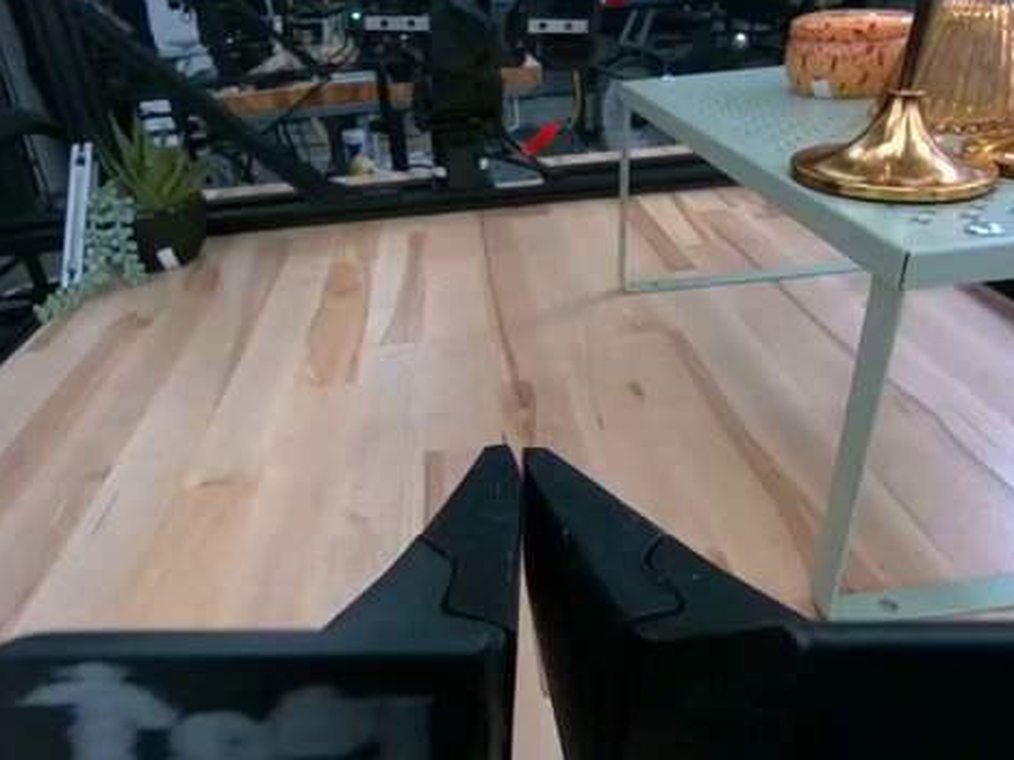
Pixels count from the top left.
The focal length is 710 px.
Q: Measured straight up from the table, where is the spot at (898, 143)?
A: approximately 16.3 cm
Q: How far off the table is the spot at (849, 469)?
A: approximately 7.1 cm
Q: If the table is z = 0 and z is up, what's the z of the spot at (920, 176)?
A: approximately 15.6 cm
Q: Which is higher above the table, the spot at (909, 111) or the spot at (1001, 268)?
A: the spot at (909, 111)
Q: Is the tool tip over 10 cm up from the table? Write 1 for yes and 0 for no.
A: 1
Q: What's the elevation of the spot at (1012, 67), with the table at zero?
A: approximately 18.0 cm
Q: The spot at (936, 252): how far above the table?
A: approximately 14.9 cm
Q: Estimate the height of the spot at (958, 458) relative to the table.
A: approximately 0.0 cm
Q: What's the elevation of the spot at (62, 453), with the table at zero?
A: approximately 0.0 cm
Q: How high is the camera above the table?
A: approximately 23.2 cm
